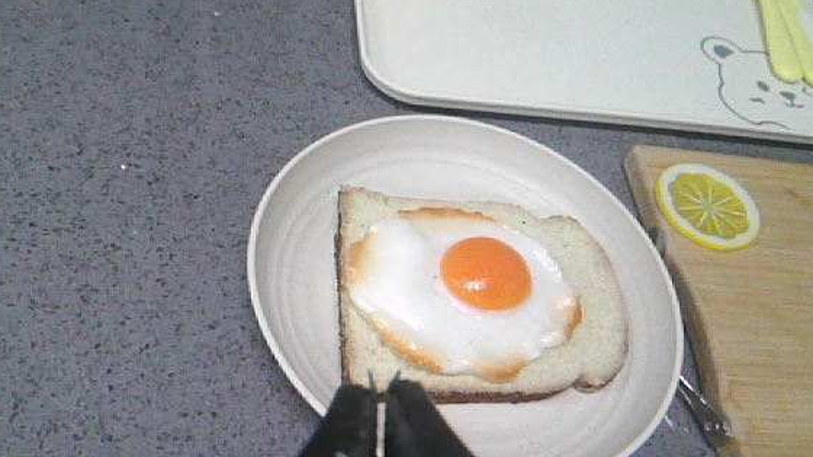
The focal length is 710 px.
Comparing how far the white tray and the sandwich are from the camera, the farther is the white tray.
From the image, the width of the sandwich is estimated at 0.135 meters.
From the lens, the round white plate is about 0.334 meters away.
